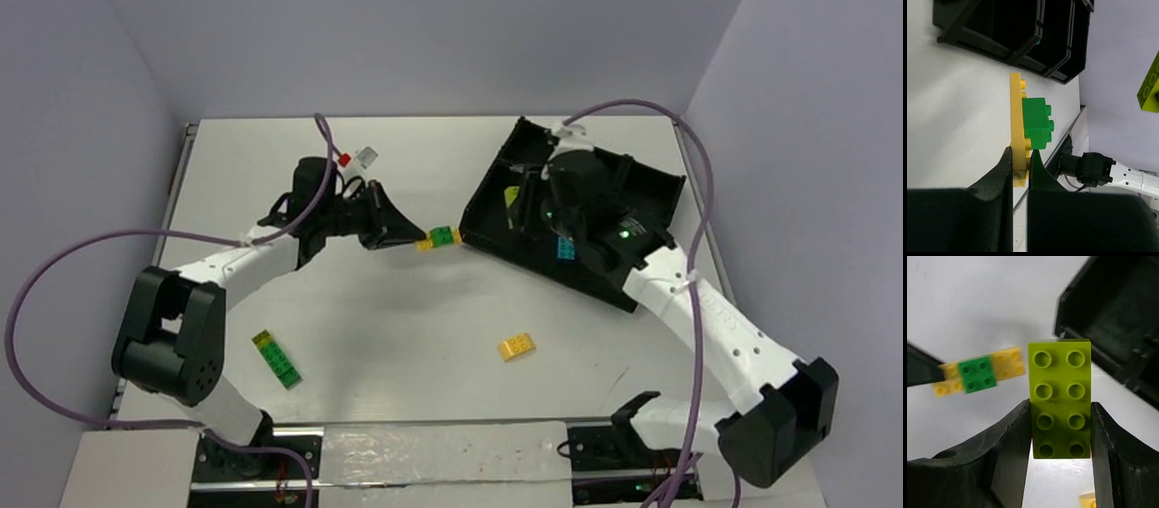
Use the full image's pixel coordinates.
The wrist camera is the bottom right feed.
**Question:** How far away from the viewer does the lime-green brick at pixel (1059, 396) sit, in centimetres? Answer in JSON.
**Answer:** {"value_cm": 13.3}

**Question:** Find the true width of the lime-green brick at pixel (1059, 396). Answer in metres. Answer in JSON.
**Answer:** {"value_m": 0.030}

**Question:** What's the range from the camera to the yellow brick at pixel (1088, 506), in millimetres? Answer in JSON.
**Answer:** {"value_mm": 346}

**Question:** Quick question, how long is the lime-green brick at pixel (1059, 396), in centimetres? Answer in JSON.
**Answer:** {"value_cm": 6.2}

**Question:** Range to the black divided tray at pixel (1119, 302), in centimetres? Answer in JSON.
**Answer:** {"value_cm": 37.4}

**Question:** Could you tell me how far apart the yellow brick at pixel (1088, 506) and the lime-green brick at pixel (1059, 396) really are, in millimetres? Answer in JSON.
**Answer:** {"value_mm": 270}

